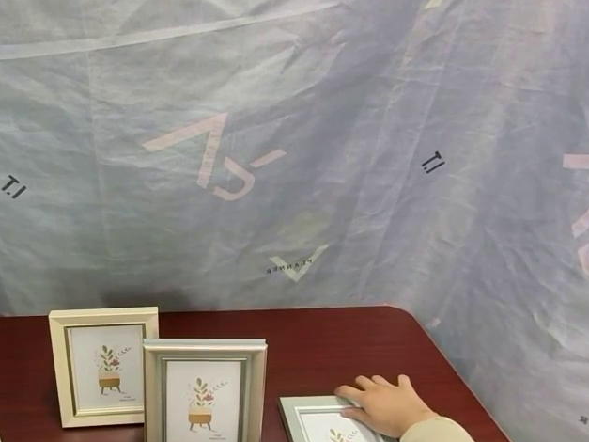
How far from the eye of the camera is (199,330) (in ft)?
2.65

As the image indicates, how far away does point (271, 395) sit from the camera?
676mm

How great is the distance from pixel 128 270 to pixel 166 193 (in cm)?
18.0

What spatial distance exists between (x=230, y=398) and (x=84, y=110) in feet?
1.44

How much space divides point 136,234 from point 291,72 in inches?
12.91

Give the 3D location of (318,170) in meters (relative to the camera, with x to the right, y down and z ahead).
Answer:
(0.032, -0.081, 0.709)

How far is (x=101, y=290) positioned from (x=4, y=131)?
1.098 feet

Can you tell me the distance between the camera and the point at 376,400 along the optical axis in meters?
0.62

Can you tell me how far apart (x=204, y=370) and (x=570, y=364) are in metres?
0.44

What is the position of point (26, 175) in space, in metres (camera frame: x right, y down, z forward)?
(-0.366, -0.075, 0.557)

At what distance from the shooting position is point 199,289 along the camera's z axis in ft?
2.57

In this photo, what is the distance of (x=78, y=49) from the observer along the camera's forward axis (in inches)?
19.00

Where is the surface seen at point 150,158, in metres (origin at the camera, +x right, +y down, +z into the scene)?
(-0.191, -0.095, 0.581)

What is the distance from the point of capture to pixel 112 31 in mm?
483

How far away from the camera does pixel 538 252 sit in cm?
65.6

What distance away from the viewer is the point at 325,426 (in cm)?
63.6

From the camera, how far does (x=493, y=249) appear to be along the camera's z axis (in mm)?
758

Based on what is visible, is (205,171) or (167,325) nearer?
(205,171)

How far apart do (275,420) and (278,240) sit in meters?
0.32
